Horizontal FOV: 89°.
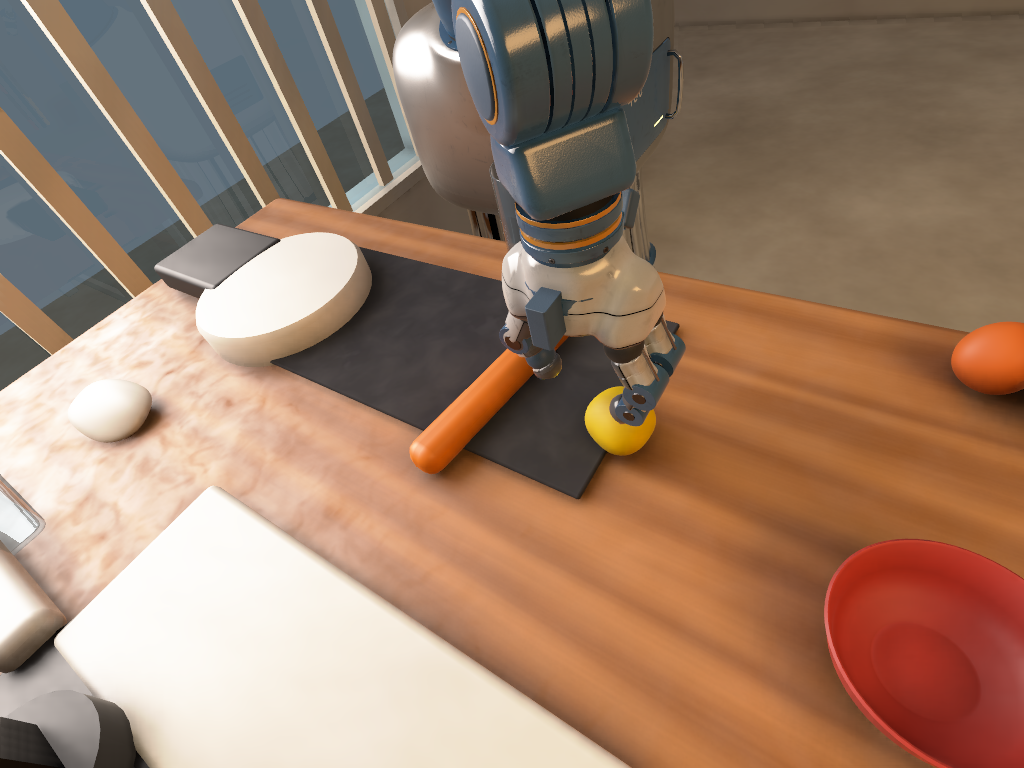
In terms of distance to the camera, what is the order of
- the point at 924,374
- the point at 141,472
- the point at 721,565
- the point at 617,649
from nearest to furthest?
the point at 617,649
the point at 721,565
the point at 924,374
the point at 141,472

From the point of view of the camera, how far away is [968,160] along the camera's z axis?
1.83 meters

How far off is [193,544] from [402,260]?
415 mm

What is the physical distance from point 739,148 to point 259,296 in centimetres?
217.1

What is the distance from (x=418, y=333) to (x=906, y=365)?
469 mm

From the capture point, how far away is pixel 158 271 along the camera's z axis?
0.74 meters

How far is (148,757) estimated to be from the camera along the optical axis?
1.116ft

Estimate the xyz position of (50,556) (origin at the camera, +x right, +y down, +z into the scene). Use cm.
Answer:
(-43.2, 16.2, 49.3)

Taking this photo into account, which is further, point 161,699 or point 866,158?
point 866,158

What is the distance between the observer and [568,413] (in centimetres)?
47.8

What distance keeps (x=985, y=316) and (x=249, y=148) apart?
1.80 meters

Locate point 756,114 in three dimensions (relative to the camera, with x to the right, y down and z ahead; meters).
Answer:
(1.092, -1.203, 2.349)

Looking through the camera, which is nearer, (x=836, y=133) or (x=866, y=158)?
(x=866, y=158)

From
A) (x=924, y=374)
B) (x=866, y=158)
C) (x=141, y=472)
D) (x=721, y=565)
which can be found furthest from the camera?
(x=866, y=158)

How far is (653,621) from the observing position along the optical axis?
1.169 ft

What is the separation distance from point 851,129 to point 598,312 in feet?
8.00

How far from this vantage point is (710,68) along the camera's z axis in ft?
9.12

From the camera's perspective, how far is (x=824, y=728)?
0.989 feet

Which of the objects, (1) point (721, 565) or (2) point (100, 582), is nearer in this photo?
(1) point (721, 565)

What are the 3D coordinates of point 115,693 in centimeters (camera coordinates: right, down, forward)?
(-28.0, 21.9, 37.1)

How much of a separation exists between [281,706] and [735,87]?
304.3 cm

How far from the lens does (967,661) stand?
11.96 inches

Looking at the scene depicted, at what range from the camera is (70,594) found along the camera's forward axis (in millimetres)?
460
